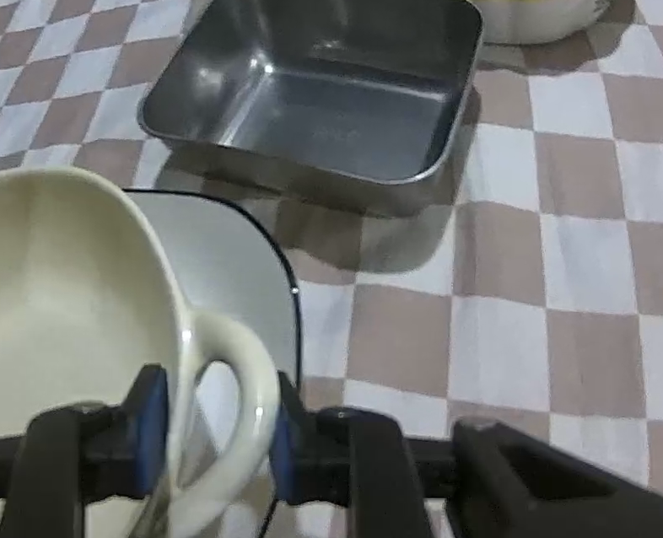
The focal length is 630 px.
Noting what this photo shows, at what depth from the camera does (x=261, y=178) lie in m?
0.26

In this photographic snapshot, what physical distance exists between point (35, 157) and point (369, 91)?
0.606 ft

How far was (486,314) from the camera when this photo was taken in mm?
230

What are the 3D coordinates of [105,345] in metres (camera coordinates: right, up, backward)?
(-0.069, -0.024, -0.185)

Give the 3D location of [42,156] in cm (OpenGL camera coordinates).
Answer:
(-15.7, 6.2, -31.4)

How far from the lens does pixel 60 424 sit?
0.08m

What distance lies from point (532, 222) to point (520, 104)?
61 mm

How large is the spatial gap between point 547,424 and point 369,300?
82 millimetres

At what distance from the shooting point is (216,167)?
266 millimetres

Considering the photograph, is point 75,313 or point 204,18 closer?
point 75,313

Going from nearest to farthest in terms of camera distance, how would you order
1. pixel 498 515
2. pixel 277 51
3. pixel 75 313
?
1. pixel 498 515
2. pixel 75 313
3. pixel 277 51

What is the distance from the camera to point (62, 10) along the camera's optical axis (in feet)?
1.26

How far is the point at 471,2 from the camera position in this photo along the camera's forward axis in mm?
244

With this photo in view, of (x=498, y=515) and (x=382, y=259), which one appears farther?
(x=382, y=259)

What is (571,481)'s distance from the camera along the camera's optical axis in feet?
0.26

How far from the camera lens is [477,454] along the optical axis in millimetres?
86

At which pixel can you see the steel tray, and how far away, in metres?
(326,88), 0.298 metres

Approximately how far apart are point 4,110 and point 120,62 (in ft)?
0.27

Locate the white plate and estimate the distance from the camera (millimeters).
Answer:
(241, 248), 215 millimeters
